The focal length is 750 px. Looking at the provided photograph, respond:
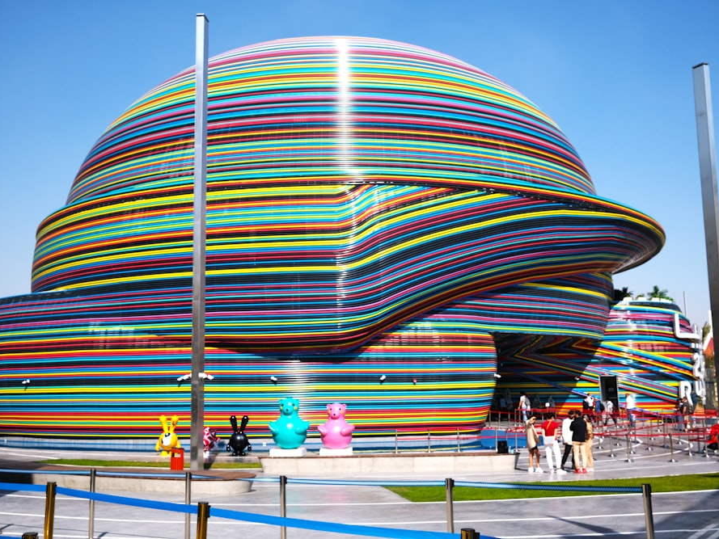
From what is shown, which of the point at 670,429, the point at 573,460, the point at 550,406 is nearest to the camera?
the point at 573,460

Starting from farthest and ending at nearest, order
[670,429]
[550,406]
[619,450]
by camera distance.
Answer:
[550,406], [670,429], [619,450]

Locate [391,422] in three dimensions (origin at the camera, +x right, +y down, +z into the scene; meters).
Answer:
(1.11, 5.26, 25.96)

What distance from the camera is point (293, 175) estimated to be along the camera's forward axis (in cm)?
2681

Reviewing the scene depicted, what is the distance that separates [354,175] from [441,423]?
30.5 ft

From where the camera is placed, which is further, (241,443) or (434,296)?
(434,296)

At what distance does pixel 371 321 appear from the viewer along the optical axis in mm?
25634

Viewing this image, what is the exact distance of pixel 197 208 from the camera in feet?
58.9

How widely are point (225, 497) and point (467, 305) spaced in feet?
50.2

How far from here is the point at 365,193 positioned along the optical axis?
26.4m

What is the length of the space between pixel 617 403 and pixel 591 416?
20.4 feet

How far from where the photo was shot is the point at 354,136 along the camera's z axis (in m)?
27.9

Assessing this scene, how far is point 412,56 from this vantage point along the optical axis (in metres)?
30.6

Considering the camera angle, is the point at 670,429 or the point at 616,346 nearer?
the point at 670,429

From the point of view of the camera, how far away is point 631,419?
1212 inches

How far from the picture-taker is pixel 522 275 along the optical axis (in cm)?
2944

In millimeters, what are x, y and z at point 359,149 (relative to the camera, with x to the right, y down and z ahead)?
(-1, -4415, 27800)

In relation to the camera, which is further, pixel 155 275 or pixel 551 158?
pixel 551 158

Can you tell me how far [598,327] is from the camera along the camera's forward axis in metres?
34.2

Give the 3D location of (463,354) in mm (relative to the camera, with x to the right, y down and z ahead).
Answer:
(3786, 3082, 27417)

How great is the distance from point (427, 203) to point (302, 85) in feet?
21.9

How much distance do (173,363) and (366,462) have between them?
8.81 metres

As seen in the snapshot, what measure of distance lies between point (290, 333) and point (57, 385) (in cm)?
856
